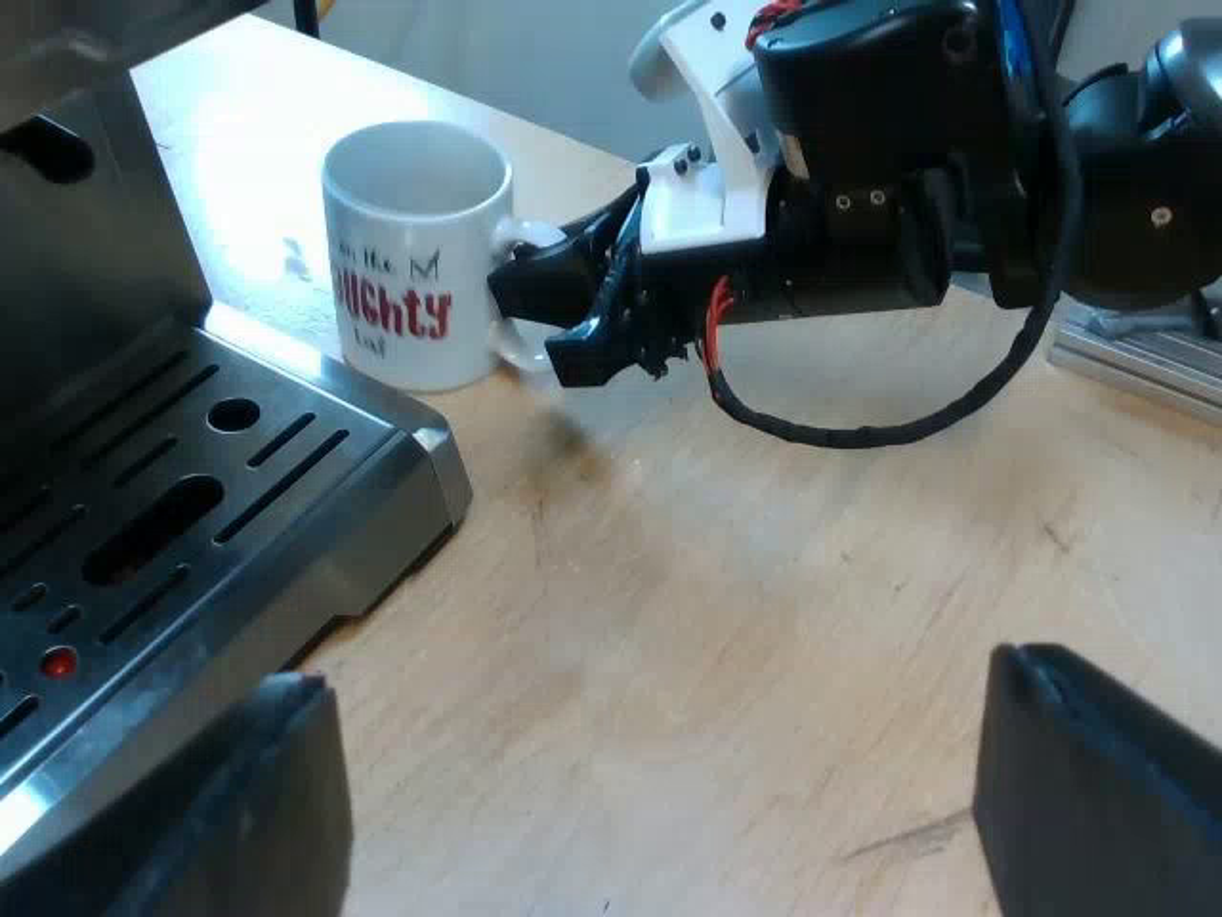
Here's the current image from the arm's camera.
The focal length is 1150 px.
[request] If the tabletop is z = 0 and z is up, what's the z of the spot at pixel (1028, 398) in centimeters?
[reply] 0.0 cm
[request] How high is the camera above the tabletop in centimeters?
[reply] 36.2 cm
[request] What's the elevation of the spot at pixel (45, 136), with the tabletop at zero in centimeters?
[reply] 18.5 cm
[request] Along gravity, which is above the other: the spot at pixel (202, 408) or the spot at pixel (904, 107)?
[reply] the spot at pixel (904, 107)
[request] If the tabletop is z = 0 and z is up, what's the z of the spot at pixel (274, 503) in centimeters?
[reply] 5.8 cm
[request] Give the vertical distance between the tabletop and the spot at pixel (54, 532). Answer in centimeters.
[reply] 5.6 cm
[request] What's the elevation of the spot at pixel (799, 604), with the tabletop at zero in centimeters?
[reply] 0.0 cm
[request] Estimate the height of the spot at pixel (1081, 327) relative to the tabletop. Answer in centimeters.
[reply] 1.6 cm
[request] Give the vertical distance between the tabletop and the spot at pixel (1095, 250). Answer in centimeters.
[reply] 16.4 cm
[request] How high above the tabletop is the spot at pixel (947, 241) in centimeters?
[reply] 15.0 cm
